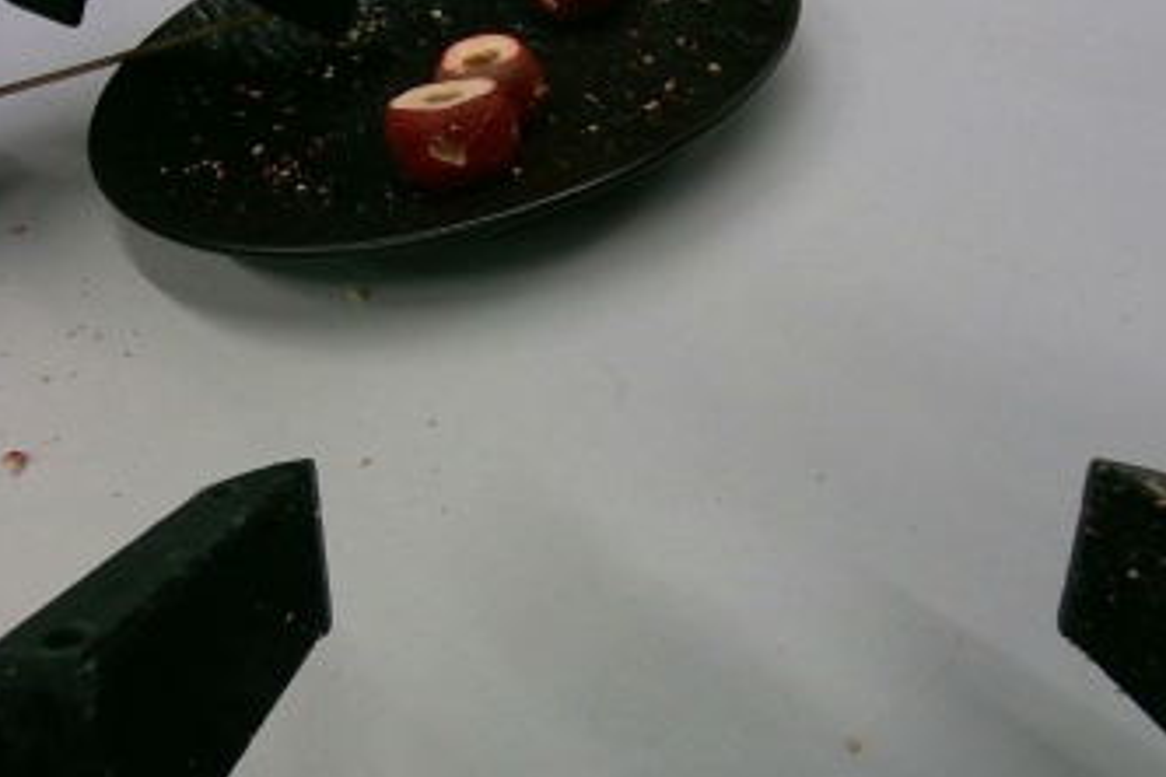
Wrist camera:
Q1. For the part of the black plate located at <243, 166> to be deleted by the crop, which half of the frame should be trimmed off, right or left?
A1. Left

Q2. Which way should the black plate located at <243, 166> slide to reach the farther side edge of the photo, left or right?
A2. Right

